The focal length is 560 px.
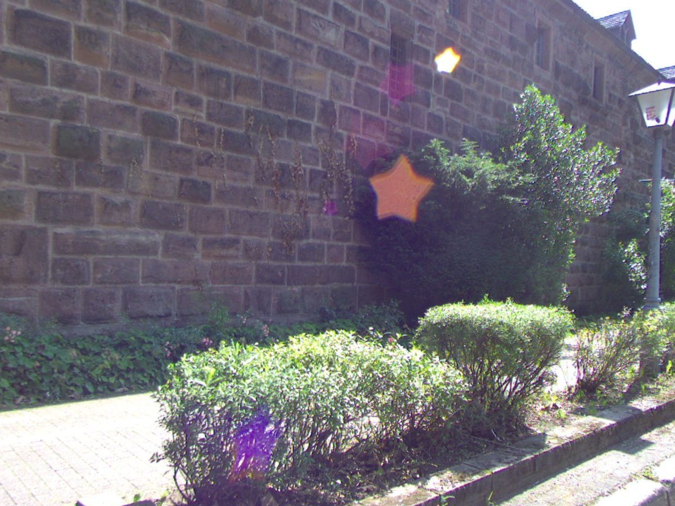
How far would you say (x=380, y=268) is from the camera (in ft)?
35.9

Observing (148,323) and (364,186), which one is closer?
(148,323)

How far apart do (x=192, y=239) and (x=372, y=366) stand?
122 inches

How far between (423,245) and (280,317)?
3.00 meters

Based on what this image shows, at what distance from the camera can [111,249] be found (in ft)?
23.5

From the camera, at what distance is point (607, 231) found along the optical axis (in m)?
19.6

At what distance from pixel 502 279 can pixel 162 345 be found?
709 centimetres

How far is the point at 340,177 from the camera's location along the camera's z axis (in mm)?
10275

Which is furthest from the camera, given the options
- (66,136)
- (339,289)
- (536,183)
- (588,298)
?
(588,298)

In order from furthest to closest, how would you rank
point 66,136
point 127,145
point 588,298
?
1. point 588,298
2. point 127,145
3. point 66,136

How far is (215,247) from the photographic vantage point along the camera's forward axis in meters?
8.32

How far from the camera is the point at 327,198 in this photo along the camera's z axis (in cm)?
1009

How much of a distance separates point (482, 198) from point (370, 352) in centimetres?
409

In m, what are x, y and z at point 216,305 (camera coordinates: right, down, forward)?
(-1.58, 0.66, 7.22)

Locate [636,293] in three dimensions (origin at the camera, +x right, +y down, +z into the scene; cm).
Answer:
(876, 117, 1744)

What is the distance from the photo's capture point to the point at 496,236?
11048 mm

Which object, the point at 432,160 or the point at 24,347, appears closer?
the point at 24,347

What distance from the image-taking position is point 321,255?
993 cm

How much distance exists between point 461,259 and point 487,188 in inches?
51.1

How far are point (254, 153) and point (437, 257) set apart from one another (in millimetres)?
3781

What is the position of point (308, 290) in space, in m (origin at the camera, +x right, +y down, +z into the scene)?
(-0.52, 0.64, 9.74)

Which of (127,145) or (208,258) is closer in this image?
(127,145)

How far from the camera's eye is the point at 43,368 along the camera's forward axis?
5342 millimetres
